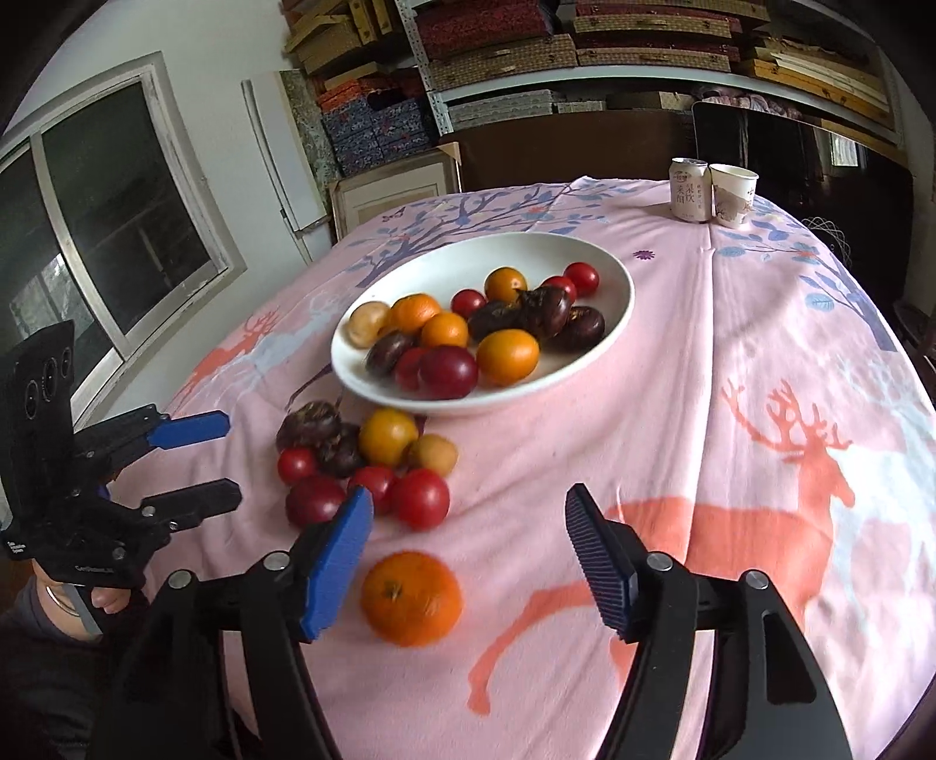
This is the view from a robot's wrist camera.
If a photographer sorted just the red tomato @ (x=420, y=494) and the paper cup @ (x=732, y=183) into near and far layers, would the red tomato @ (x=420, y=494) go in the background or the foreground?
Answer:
the foreground
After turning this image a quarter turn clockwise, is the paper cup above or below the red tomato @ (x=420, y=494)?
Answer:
below
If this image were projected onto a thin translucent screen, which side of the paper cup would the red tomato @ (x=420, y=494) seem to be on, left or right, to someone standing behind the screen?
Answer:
right
